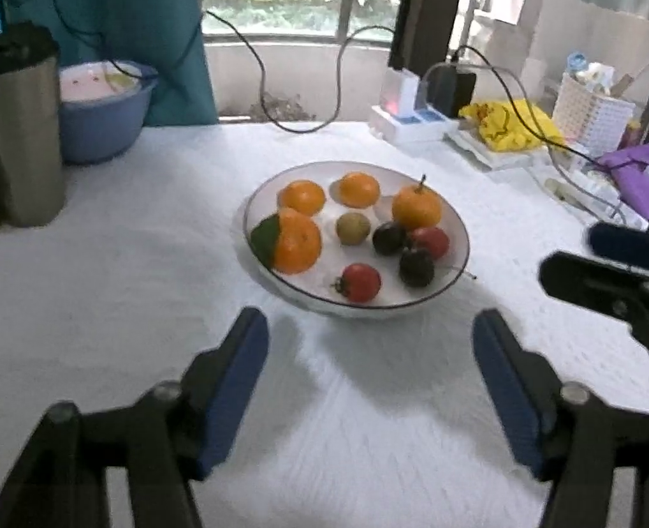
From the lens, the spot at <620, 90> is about 17 inches away.
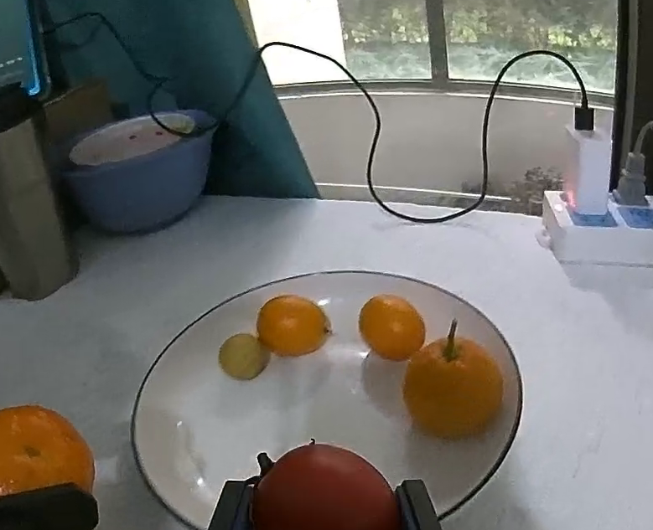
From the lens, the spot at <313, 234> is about 16 inches away.
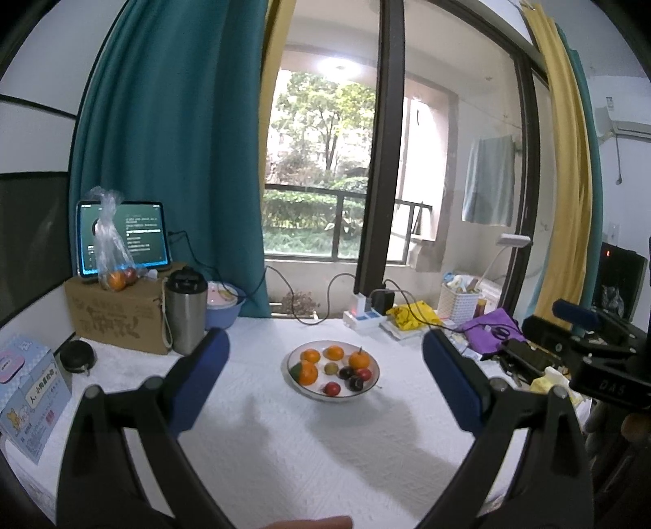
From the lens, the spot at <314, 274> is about 34 inches away.
